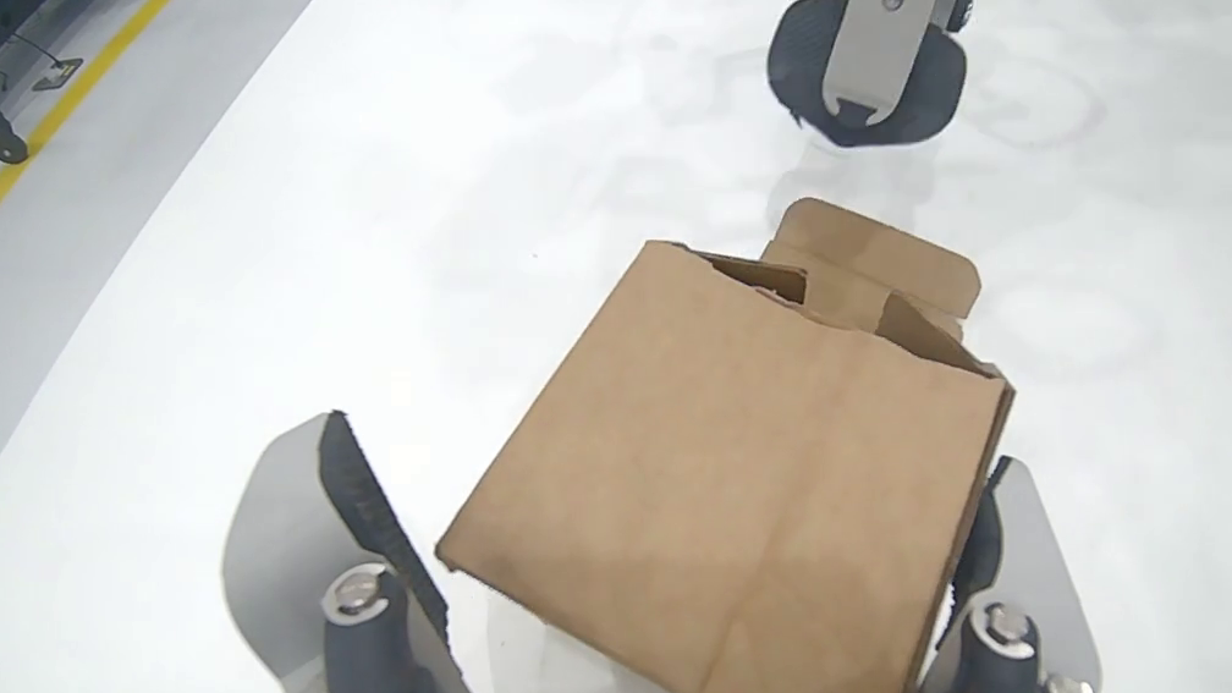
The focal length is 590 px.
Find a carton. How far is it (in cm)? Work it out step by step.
Location: (742, 485)
Opposite edges: (578, 340), (958, 554)
Apparent span = √((958 − 578)² + (554 − 340)²) = 436 px
True span ≈ 8.2 cm
Depth = focal length × true span ÷ apparent span = 590 × 8.2 ÷ 436 = 11.1 cm
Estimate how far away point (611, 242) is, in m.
0.234
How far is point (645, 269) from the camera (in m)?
0.124
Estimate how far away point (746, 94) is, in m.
0.272
